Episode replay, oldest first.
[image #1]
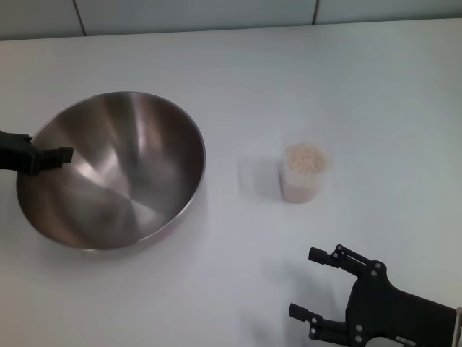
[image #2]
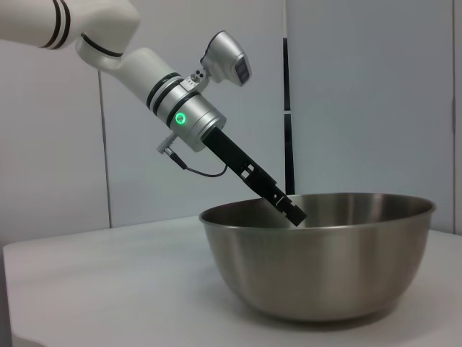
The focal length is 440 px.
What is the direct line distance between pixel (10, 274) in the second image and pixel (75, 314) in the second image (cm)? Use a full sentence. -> The distance separating pixel (10, 274) in the second image and pixel (75, 314) in the second image is roughly 20.3 centimetres.
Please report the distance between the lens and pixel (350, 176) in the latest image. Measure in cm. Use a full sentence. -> The distance from the camera to pixel (350, 176) in the latest image is 88.1 centimetres.
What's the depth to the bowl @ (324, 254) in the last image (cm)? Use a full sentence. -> The distance from the camera to the bowl @ (324, 254) in the last image is 35.8 centimetres.
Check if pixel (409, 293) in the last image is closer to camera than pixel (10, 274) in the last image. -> Yes.
